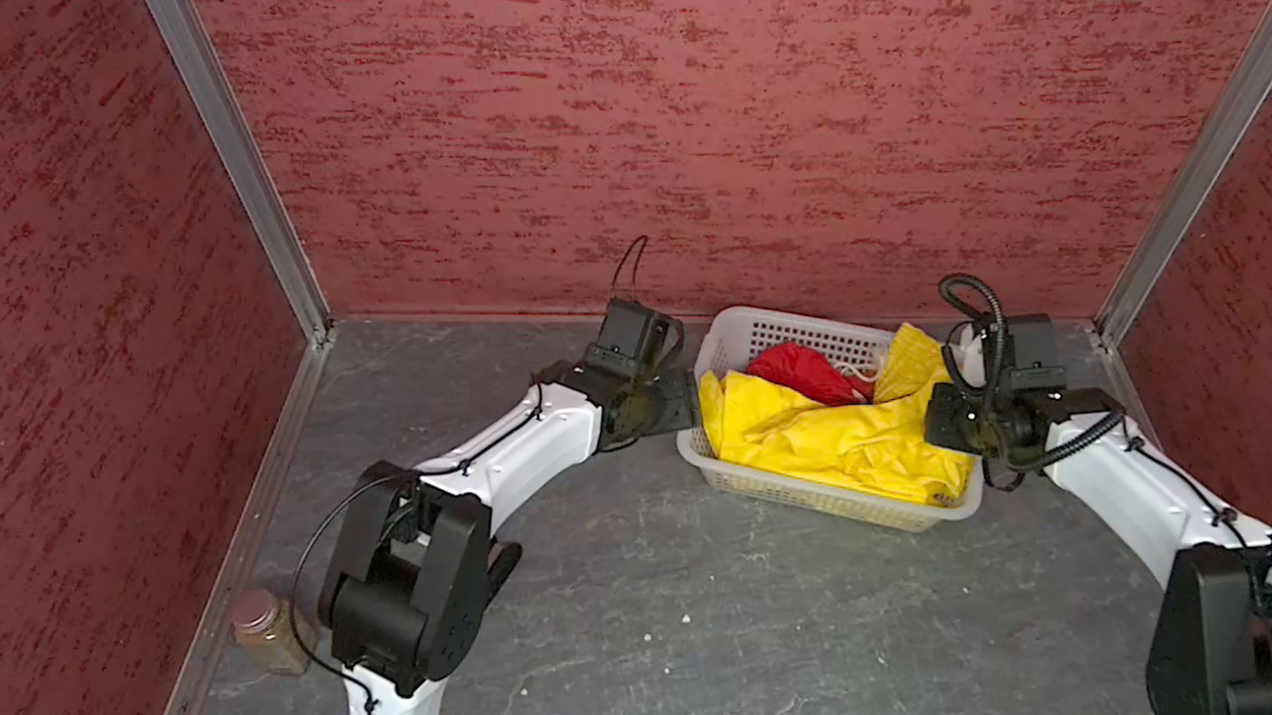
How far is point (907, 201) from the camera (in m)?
1.102
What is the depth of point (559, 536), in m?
1.008
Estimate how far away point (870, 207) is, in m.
1.121
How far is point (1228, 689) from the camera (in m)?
0.483
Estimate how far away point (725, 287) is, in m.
1.229
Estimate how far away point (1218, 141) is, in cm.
101.5
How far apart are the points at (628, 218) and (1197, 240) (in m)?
0.755
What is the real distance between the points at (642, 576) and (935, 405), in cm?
38.5
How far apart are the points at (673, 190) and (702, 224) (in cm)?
6.9
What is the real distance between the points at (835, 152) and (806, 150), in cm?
3.9
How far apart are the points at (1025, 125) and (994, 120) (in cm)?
4.4
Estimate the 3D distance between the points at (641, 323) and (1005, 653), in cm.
55.3
